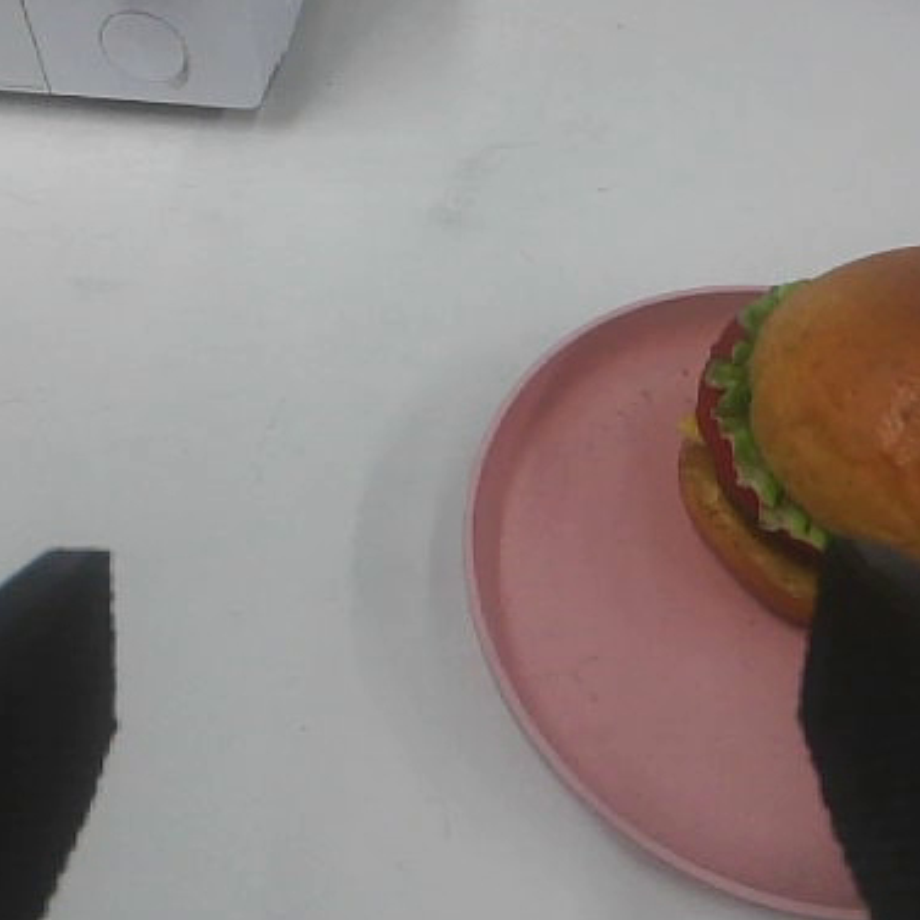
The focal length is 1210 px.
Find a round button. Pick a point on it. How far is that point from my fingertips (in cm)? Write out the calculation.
Where the fingertips would meet: at (462, 633), depth ≈ 12.0 cm
Round button: at (145, 45), depth ≈ 50.2 cm
Ahead = object depth - fingertip depth = 50.2 - 12.0 = 38.2 cm
Right of the fingertips ≈ -13.0 cm
Down from the fingertips ≈ -14.3 cm
Total distance = √(ahead² + right² + down²) = √(38.2² + (-13.0)² + (-14.3)²) = 42.8 cm
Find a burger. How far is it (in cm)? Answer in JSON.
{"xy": [913, 401], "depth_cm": 30.2}
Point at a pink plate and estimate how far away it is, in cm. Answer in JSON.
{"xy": [643, 669], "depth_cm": 37.0}
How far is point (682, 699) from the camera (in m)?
0.364
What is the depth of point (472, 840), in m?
0.340
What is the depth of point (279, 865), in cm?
33.5
